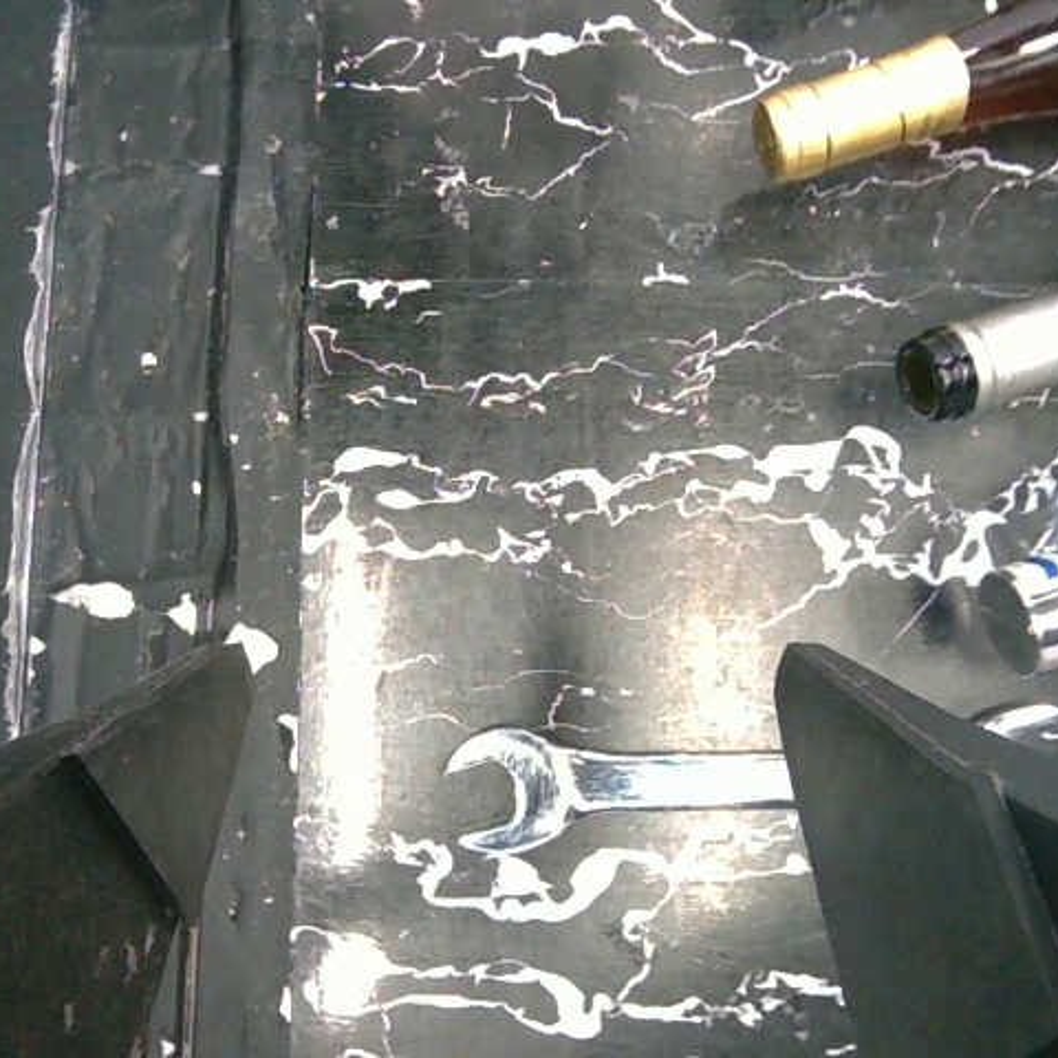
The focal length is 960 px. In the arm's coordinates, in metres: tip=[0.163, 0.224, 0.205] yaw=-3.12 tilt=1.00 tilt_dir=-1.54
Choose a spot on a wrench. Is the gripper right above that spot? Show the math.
Wrench: pixel (624, 783)
Where the gripper would land: (526, 659)
Error right in the image ≈ 0.034 m
Error up in the image ≈ -0.044 m
Image right, in the arm's axes = (cos(yaw), sin(yaw)) = (cos(-3.12), sin(-3.12)) = (-1.000, -0.022)
Image up, in the arm's axes = (-sin(yaw), cos(yaw)) = (0.022, -1.000)
Move = error right · image right + error up · image up = 0.034 · (-1.000, -0.022) + (-0.044) · (0.022, -1.000) = (-0.035, 0.043) m
New position = tip + move = (0.163, 0.224) + (-0.035, 0.043) = (0.128, 0.267) m
Length of the move = √((-0.035)² + 0.043²) = 0.055 m
Lined up (within 0.02 m)? 0.055 ≥ 0.02, so no
